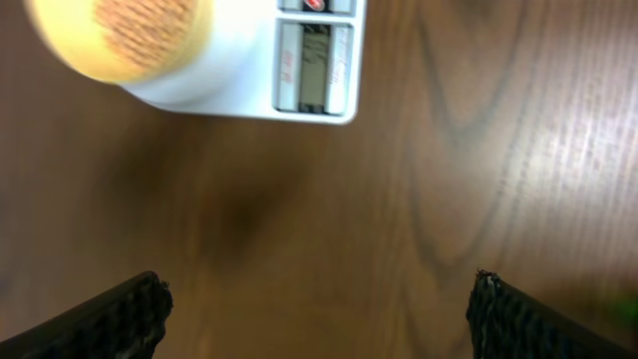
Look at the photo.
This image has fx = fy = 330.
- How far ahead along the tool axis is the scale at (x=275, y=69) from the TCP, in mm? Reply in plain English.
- 189 mm.
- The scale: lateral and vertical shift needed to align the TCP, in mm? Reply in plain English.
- Slide 34 mm left and 39 mm up.
